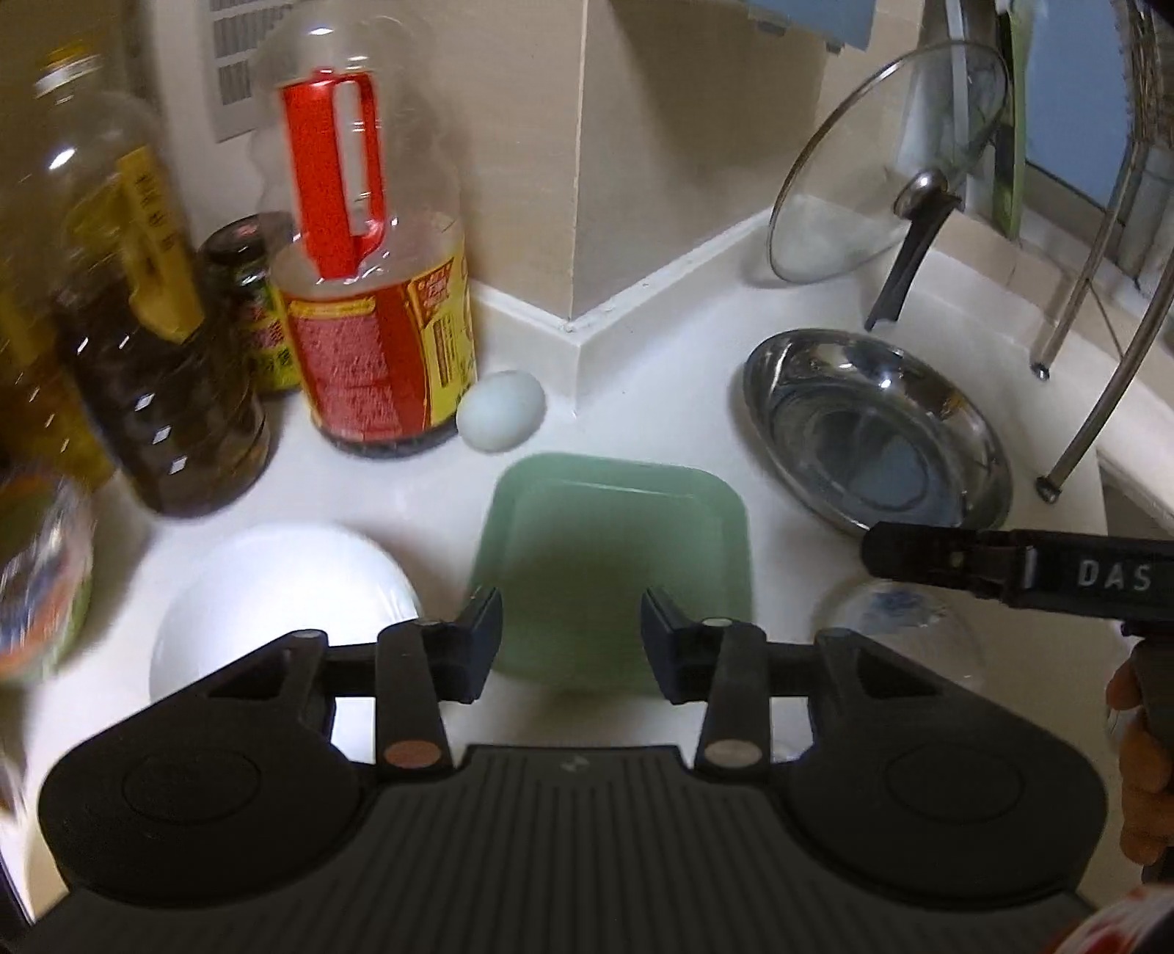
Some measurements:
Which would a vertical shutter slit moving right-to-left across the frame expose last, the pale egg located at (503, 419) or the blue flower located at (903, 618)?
the pale egg

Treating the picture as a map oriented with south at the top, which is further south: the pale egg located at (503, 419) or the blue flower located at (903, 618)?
the pale egg

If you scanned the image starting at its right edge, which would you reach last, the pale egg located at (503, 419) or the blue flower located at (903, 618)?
the pale egg

